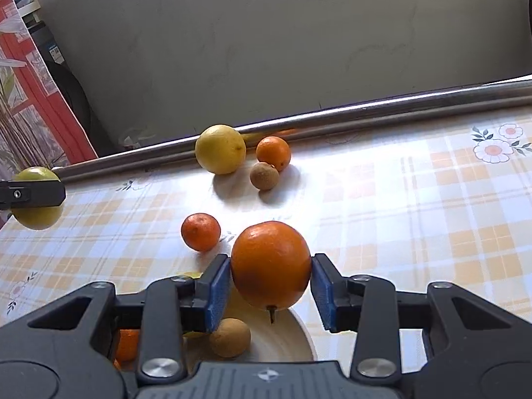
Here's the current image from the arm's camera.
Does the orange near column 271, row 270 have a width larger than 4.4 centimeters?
No.
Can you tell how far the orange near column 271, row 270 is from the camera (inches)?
~5.1 inches.
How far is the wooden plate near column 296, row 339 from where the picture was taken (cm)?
~20.6 centimeters.
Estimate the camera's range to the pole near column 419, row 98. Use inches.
~14.7 inches.
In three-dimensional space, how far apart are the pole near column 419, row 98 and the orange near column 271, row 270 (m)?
~0.317 meters.
